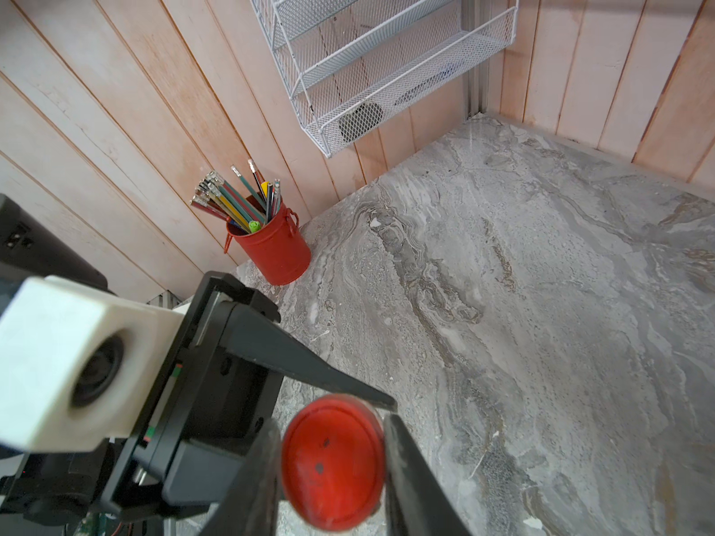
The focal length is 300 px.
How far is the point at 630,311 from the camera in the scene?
0.33 m

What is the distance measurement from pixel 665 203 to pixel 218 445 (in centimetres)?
52.3

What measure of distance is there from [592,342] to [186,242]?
2.065ft

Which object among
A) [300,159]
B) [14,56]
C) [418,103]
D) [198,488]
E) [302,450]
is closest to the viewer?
[302,450]

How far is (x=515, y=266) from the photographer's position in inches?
15.64

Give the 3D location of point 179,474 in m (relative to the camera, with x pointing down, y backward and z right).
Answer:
(0.072, -0.108, -0.067)

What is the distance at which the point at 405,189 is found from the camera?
549mm

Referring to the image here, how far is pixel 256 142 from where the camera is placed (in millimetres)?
516

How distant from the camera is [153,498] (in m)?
0.12

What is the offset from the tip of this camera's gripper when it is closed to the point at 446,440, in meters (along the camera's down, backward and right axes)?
(0.111, -0.212, 0.094)

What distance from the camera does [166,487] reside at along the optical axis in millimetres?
107

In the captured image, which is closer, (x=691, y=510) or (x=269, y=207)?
(x=691, y=510)

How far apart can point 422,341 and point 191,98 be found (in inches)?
18.51

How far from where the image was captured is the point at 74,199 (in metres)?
0.44

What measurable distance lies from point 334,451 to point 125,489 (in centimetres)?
9.9

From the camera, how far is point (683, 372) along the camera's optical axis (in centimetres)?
29.0

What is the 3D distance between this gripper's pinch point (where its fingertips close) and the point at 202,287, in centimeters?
9.5

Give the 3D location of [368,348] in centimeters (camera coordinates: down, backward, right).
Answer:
(9.6, -38.8, 1.2)

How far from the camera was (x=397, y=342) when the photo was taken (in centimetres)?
38.2

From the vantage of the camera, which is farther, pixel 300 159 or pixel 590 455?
pixel 300 159

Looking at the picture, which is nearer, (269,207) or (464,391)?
(464,391)

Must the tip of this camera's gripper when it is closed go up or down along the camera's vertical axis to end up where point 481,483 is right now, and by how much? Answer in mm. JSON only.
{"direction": "down", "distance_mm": 131}

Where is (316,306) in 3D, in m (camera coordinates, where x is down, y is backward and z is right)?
(0.054, -0.452, -0.065)

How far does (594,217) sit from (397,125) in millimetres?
377

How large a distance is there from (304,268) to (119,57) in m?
0.37

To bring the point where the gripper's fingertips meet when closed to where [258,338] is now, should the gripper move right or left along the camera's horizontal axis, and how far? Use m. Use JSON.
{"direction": "left", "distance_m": 0.038}

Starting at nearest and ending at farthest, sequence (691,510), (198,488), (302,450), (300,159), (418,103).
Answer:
(302,450)
(198,488)
(691,510)
(300,159)
(418,103)
